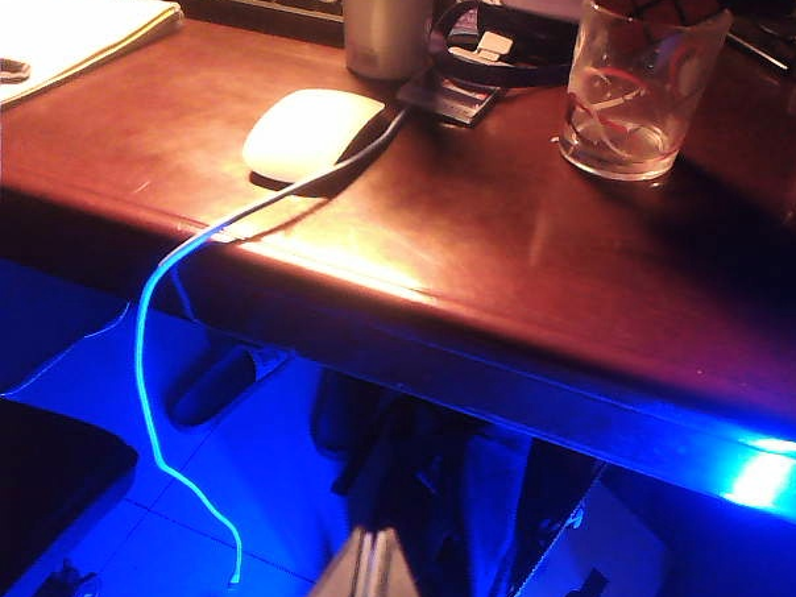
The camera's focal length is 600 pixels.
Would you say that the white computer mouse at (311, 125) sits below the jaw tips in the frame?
No
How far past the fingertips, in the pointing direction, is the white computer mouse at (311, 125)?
11.8 in
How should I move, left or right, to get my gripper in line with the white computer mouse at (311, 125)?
Left
